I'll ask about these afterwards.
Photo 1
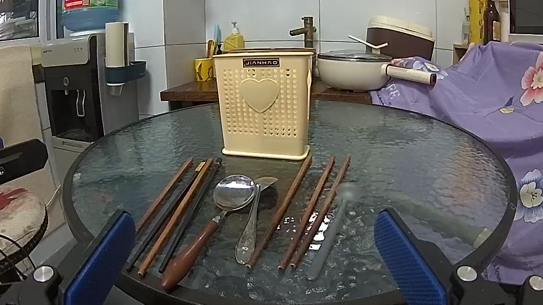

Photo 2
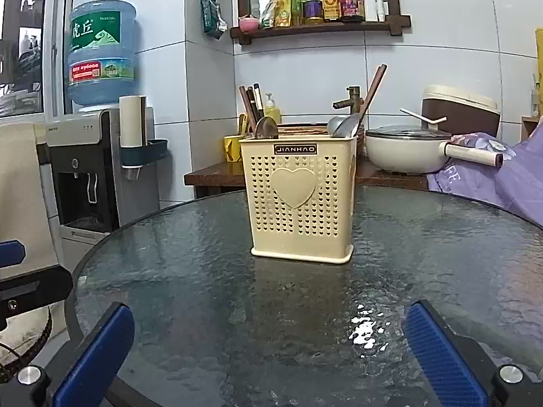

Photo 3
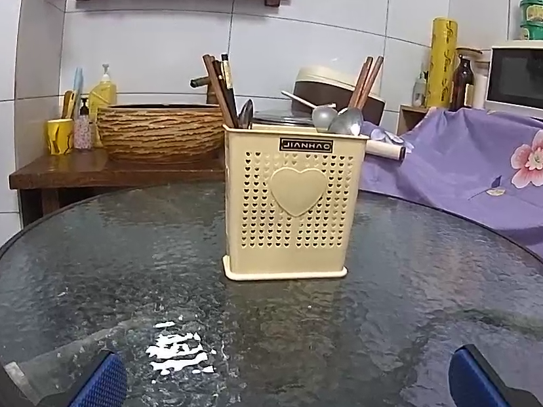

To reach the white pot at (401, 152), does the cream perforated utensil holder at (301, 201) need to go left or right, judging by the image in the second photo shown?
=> Right.
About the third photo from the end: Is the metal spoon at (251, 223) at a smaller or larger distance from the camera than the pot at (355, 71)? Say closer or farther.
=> Closer.
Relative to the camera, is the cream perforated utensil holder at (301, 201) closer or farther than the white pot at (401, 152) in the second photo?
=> Closer.
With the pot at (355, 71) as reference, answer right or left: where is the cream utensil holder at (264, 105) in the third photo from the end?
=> Left.
